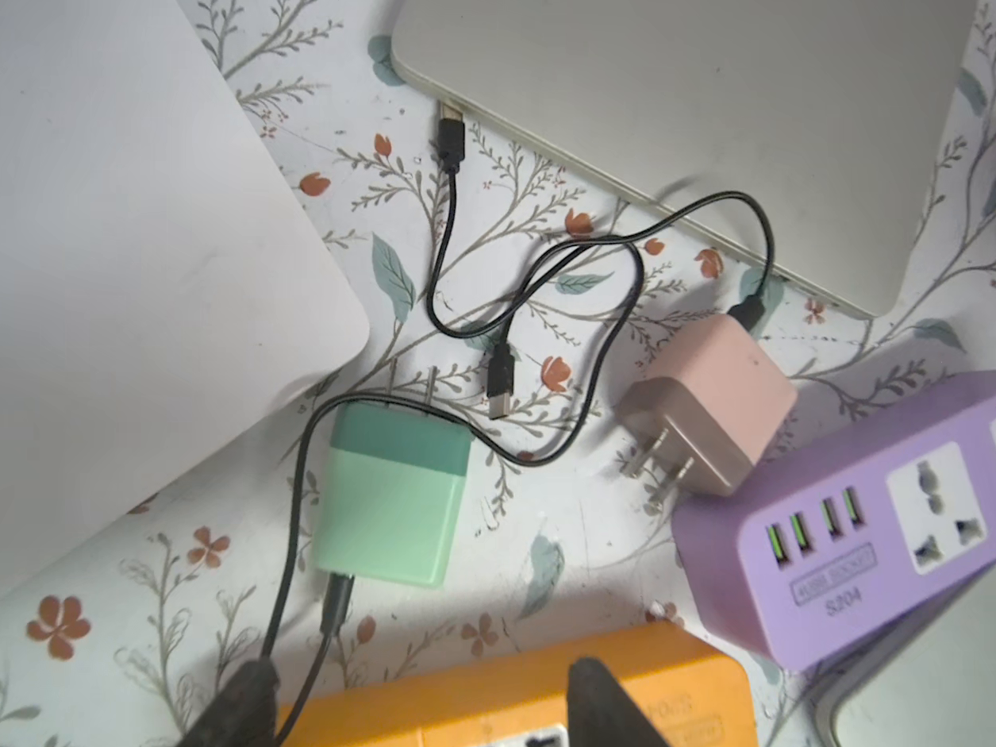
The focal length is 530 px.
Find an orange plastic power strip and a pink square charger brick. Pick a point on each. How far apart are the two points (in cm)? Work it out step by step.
Orange plastic power strip: at (493, 686), depth ≈ 15.8 cm
Pink square charger brick: at (706, 410), depth ≈ 17.1 cm
Offset across the image ≈ 10.4 cm
Depth offset = 17.1 - 15.8 = 1.3 cm
Total distance = √(offset across the image² + depth offset²) = √(10.4² + 1.3²) = 10.5 cm
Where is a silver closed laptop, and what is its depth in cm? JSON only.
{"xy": [700, 39], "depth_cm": 18.3}
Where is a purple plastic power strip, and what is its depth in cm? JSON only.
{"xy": [889, 516], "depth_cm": 17.4}
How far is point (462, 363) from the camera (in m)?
0.176
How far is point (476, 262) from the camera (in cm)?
17.9
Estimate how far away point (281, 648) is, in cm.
16.0
